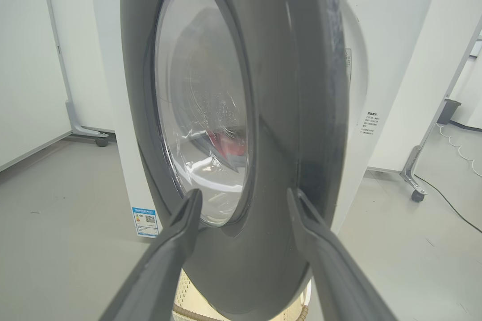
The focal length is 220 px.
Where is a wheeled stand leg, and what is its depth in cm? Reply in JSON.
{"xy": [417, 195], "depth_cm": 95.3}
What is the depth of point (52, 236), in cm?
59.4
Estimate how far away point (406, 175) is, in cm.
104.8
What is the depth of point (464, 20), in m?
0.76
